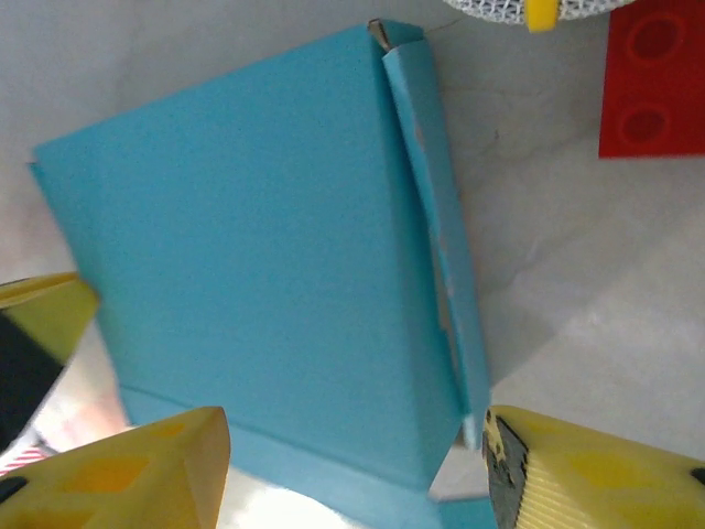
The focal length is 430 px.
1. Now determine: the red brick at (652, 77) or the box at (255, 254), which is farther from the camera?
box
2. How far from the red brick at (652, 77) is the spot at (464, 159) in m?
0.054
3. Which is closer to where the photo was taken from, the spot at (696, 376) or the spot at (139, 492)?
spot at (139, 492)
4. If I'm looking through this camera, how far away is the spot at (464, 159) in m?
0.134
5. So how far is the spot at (524, 152) from the box at (255, 254) in m?
0.092
6. What's the distance from my viewpoint to the spot at (29, 304) in m?
0.188
7. For this image, determine the depth of the spot at (575, 427). Report lengths in m.
0.078
8. distance from camera to the spot at (217, 331) in m?
0.175
